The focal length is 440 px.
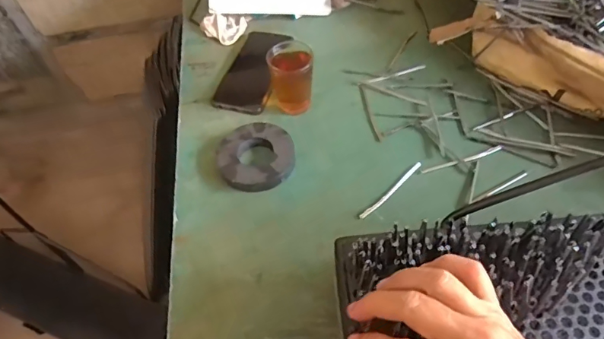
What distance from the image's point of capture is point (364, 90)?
0.622 meters

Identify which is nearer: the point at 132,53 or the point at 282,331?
the point at 282,331

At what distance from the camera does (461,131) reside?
565mm

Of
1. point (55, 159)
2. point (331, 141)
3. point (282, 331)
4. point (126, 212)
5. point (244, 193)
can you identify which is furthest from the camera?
point (55, 159)

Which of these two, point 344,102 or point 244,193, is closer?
point 244,193

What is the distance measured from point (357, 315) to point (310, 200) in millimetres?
230

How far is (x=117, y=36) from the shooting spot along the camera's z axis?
1224 millimetres

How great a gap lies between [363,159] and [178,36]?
0.382 m

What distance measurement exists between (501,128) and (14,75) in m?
1.329

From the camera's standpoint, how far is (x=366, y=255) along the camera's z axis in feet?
1.112

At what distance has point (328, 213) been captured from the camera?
1.664 feet

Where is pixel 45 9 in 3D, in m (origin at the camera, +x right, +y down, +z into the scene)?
(-0.658, -0.410, 1.139)

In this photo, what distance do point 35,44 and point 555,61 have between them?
1.255m

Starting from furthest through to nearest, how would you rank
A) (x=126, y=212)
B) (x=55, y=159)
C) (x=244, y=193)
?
(x=55, y=159) > (x=126, y=212) > (x=244, y=193)

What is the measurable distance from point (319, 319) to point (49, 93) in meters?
1.257

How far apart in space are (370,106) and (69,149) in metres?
1.218

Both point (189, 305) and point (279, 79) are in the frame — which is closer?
point (189, 305)

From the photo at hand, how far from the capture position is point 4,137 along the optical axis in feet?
4.713

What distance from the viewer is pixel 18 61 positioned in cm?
125.8

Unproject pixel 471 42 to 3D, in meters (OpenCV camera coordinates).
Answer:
(0.243, -0.182, 0.639)

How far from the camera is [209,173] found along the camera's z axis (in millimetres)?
544

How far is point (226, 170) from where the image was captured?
0.533 metres

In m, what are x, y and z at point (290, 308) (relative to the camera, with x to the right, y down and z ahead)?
(-0.012, 0.140, 0.445)
